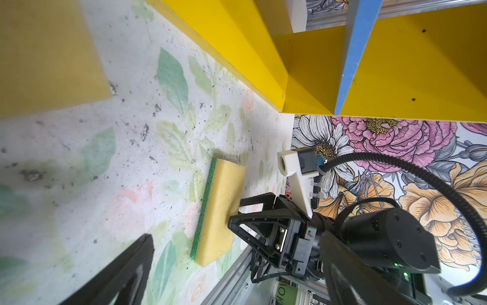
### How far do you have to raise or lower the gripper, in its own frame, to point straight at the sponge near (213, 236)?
The gripper should go 9.6 cm down.

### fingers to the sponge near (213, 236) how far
That's about 12.7 cm.

